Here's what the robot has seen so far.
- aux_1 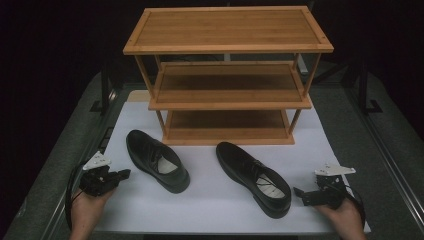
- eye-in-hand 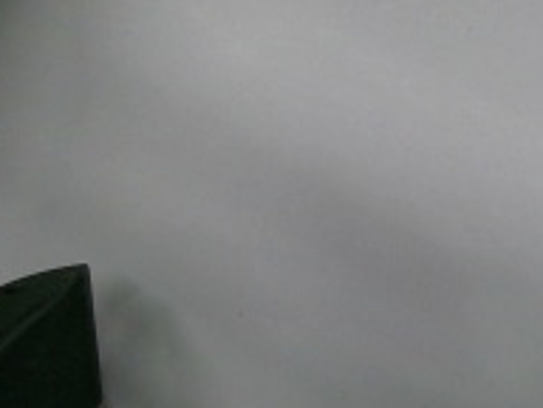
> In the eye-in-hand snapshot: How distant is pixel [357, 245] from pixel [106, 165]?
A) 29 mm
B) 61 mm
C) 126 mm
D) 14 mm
B)
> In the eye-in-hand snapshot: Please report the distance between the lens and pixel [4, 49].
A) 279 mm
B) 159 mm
B)
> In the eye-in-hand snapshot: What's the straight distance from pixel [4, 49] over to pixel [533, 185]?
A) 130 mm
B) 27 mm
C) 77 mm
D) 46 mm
A)
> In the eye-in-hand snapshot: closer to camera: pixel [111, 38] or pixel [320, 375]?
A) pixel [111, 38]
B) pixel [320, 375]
B)
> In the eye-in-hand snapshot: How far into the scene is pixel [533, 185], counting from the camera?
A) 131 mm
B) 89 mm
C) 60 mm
A)
